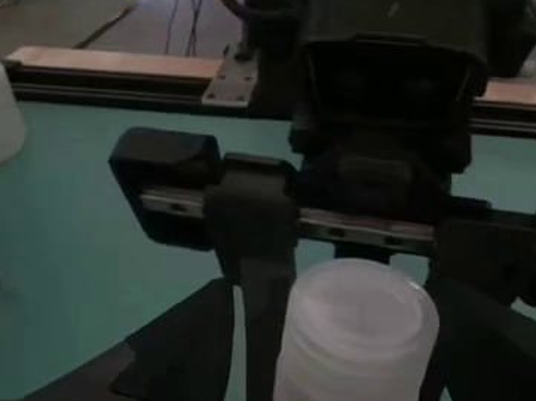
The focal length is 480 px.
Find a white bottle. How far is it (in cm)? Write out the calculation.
Location: (360, 337)
Opposite edges: (277, 363), (419, 388)
Apparent size = sqrt((419 - 277)^2 + (388 - 363)^2) = 144 px
Actual size ≈ 2.9 cm
Depth = focal length * actual size / apparent size = 480 * 2.9 / 144 = 9.7 cm
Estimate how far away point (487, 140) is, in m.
0.490
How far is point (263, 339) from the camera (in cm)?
13.6
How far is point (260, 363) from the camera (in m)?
0.134
